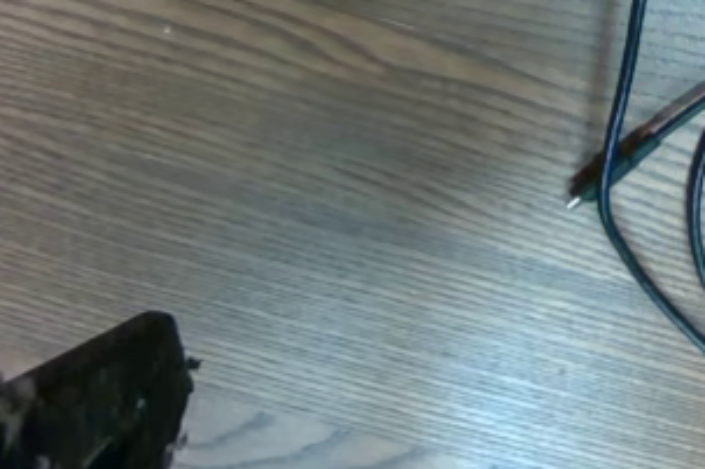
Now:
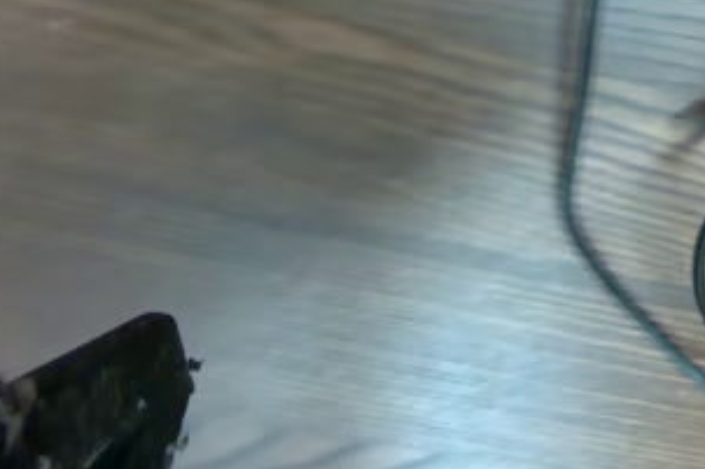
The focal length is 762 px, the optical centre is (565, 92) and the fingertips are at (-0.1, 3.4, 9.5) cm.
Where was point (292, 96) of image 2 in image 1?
[376, 108]
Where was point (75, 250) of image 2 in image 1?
[162, 248]
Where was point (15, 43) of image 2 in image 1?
[123, 47]
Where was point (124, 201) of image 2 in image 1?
[212, 203]
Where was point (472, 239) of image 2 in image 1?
[540, 255]
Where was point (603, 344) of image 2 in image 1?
[664, 368]
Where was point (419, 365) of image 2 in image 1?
[480, 378]
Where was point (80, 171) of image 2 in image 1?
[173, 172]
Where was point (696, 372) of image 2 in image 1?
out of view
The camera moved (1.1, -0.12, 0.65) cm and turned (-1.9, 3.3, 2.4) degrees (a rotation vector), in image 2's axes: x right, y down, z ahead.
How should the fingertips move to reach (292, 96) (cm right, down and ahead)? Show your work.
Same point in image 1: (376, 108)
Lens distortion: small
Corrected for the turn = (376, 108) rotated by (1.9, -3.3, -2.4) degrees = (329, 92)
Parallax in x = 329 - 292 = 37 px
Pixels from centre = 329 - 565 = -236 px
Depth = (focal length * move right - pixels from centre * move ahead) / parallax = (762 * 1.1 - (-236) * 0.65) / 37 = (838.2 - (-153.4)) / 37 = 991.6 / 37 = 26.8 cm
Right of the camera = (x - centre x) * depth / focal length = (292 - 565) * 26.8 / 762 = -9.6 cm
Down from the camera = (y - centre y) * depth / focal length = (96 - 92) * 26.8 / 762 = 0.1 cm
Offset = (right, down, depth) - fingertips = (-9.6, 0.1, 26.8) - (-0.1, 3.4, 9.5) = (-9.5, -3.3, 17.3) cm
Would closing now pinch that exact spot? no
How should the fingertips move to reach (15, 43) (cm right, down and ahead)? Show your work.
Same point in image 1: (123, 47)
Lens distortion: too large to triangulate
Depth by eye ≈ 24.3 cm
Right of the camera ≈ -17.8 cm
Down from the camera ≈ -1.6 cm
Offset = (right, down, depth) - fingertips = (-17.8, -1.6, 24.3) - (-0.1, 3.4, 9.5) = (-17.7, -5.0, 14.8) cm
Would closing now pinch that exact spot? no
